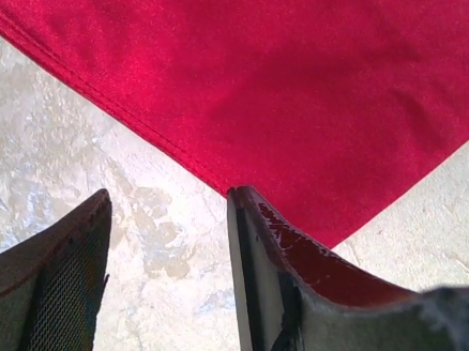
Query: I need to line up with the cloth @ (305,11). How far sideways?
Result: right: 4.7 centimeters
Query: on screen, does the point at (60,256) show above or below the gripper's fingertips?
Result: below
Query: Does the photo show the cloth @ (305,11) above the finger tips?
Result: yes
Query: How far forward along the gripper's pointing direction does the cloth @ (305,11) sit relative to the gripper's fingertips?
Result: ~6.3 centimeters
